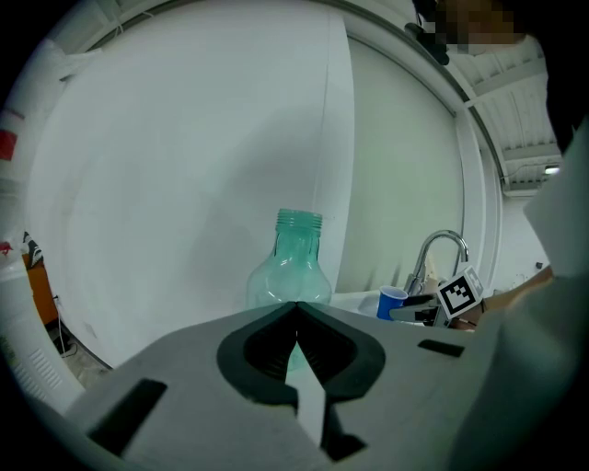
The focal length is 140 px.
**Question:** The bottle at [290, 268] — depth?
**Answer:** Maybe 17.2 cm.

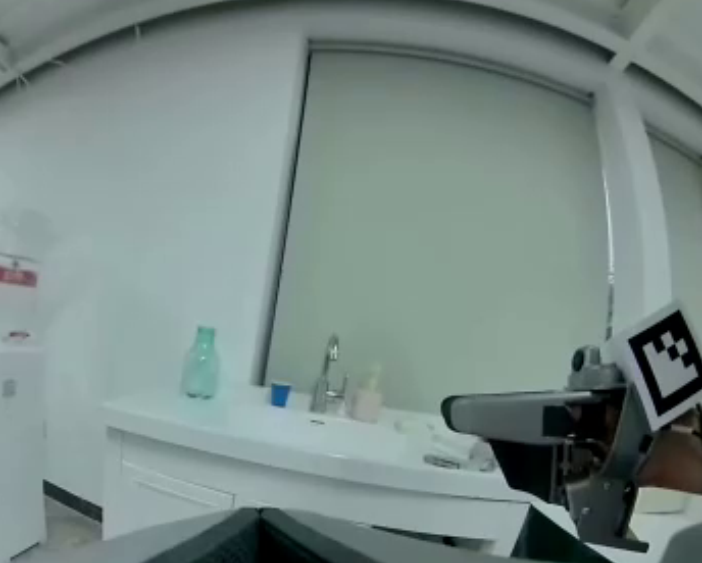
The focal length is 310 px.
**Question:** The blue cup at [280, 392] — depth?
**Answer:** Maybe 92.4 cm.

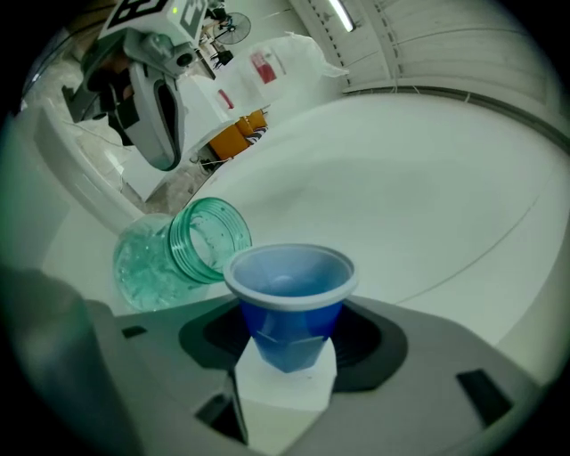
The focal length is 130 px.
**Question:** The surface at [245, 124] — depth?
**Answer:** Maybe 137.4 cm.

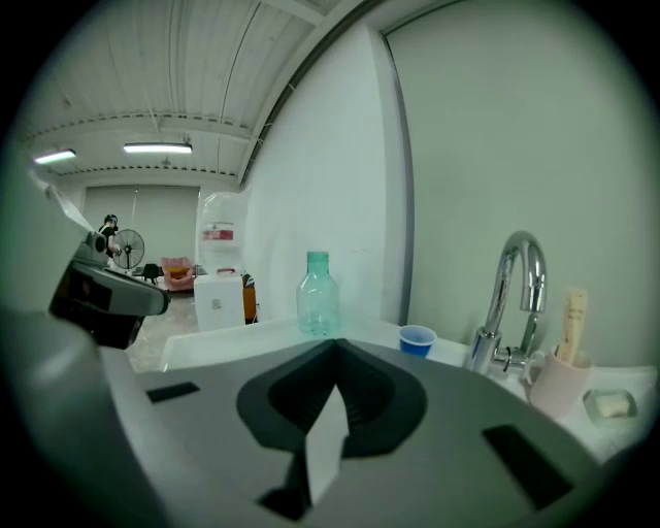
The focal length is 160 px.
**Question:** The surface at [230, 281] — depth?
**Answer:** Maybe 78.9 cm.

